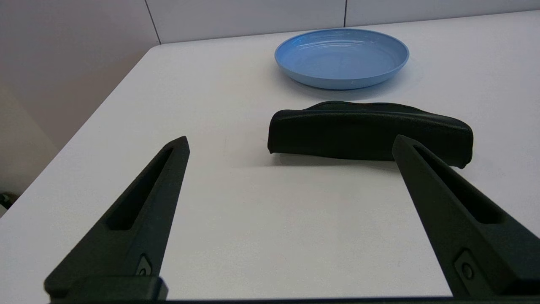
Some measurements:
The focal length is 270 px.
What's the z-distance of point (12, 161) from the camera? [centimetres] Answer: Its depth is about 81.8 centimeters.
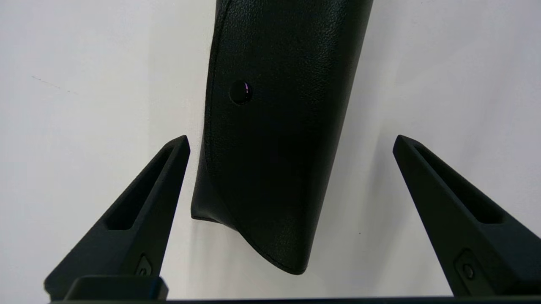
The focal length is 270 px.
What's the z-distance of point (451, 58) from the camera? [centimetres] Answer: Its depth is about 14.7 centimeters.
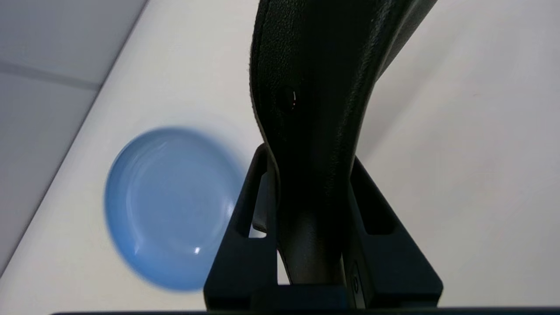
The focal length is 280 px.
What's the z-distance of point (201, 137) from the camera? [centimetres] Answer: Its depth is about 34.2 centimeters.
